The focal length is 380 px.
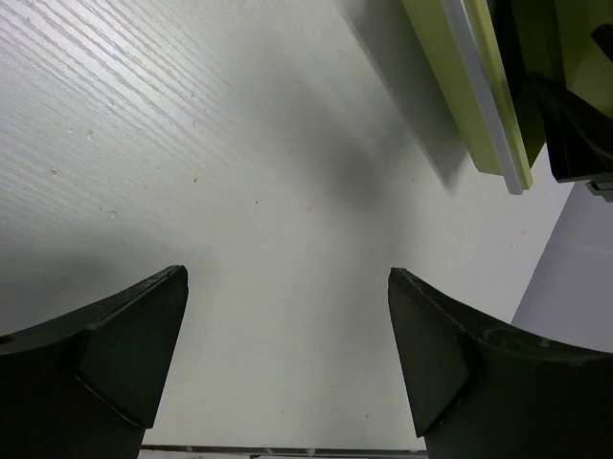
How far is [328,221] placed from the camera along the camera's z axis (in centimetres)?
31.2

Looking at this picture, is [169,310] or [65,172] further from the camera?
[65,172]

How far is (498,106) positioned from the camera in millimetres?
289

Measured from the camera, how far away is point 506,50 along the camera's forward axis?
0.364 metres

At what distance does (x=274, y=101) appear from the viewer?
9.71 inches

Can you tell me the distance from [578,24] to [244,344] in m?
0.361

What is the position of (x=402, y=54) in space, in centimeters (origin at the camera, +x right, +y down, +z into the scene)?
(8.7, -15.1, 31.5)

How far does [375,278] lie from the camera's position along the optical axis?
1.253ft

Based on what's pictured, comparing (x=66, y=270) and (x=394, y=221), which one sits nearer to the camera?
(x=66, y=270)

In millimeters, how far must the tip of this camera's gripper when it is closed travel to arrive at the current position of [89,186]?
116

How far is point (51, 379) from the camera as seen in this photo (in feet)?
0.228

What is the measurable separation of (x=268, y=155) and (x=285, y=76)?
0.174 ft

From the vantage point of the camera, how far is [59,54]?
0.167 m

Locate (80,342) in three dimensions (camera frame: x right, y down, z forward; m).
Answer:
(-0.046, 0.023, 0.079)

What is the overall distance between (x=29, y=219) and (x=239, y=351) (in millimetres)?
170

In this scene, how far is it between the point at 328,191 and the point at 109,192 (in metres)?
0.163

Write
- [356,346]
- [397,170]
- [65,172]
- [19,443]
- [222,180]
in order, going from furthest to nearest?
[356,346] → [397,170] → [222,180] → [65,172] → [19,443]

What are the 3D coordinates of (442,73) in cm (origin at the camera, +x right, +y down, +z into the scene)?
(11.9, -13.3, 30.9)

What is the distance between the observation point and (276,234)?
28.0 centimetres

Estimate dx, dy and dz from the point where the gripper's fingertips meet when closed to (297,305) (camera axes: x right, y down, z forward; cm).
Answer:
(0.4, 4.4, 16.7)

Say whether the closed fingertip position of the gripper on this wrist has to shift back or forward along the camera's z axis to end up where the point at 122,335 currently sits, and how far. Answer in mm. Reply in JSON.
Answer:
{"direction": "back", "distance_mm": 53}

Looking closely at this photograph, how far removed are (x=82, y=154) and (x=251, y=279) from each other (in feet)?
0.452

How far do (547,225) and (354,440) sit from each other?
0.566 metres

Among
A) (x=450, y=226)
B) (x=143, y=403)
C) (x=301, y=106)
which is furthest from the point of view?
(x=450, y=226)

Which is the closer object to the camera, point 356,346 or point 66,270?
point 66,270

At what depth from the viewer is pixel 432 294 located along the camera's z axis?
0.365 feet

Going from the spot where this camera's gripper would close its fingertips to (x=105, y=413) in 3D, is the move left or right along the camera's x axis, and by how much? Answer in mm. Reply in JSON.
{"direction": "left", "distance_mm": 41}
